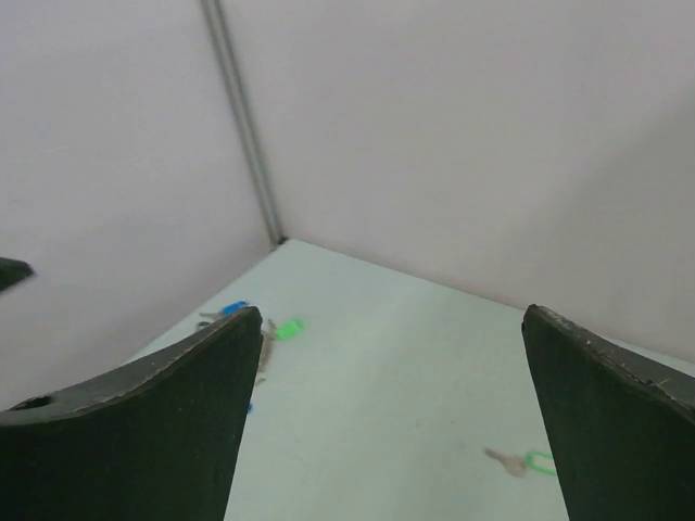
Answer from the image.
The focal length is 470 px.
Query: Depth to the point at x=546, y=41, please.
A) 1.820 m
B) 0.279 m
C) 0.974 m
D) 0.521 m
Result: D
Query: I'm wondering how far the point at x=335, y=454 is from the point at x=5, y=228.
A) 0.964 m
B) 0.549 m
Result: B
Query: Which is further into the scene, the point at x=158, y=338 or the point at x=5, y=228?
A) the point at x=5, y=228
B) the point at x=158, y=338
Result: B
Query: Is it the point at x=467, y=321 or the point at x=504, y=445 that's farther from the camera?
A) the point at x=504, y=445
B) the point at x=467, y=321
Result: B
